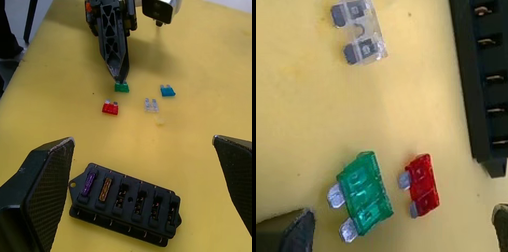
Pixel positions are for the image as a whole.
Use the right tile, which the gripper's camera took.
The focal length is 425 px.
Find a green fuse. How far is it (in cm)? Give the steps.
Location: (365, 193)
Edges: (346, 166), (369, 230)
Span in the image = √((369 - 346)² + (230 - 166)²) = 68 px
Real span ≈ 1.7 cm
Distance from the camera = focal length × real span / span in the image = 425 × 1.7 / 68 = 10.6 cm
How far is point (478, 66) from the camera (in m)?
0.192
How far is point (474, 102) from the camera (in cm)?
19.4
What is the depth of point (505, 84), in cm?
19.2
